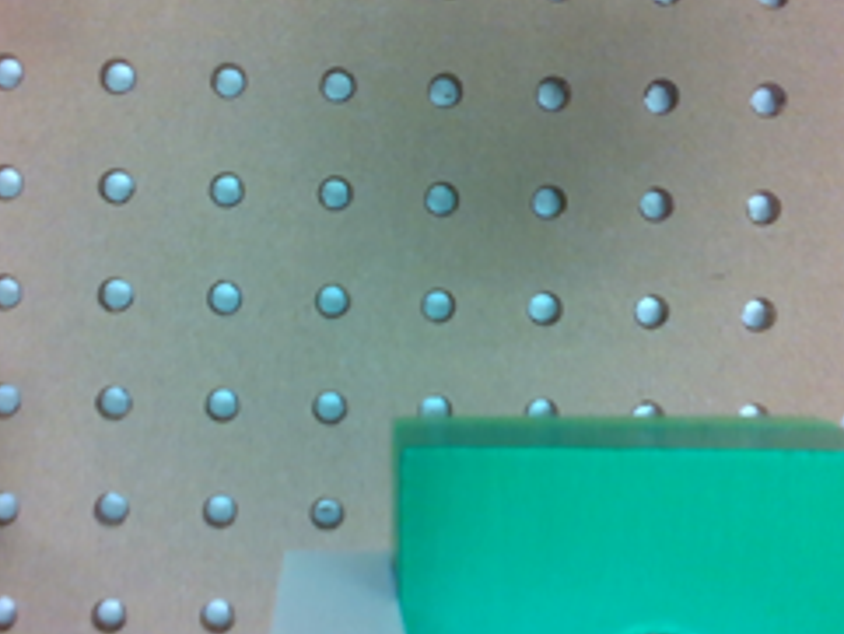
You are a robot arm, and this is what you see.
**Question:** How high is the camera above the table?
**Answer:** around 0.253 m

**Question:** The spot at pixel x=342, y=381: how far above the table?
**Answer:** around 0.000 m

